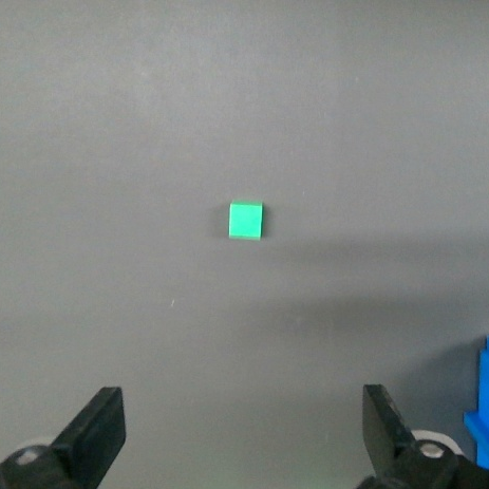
**distance from fingertips to the green cube at (244,213)? Measure in cm. Reply in plain English.**
Distance from the fingertips to the green cube at (244,213): 32.2 centimetres.

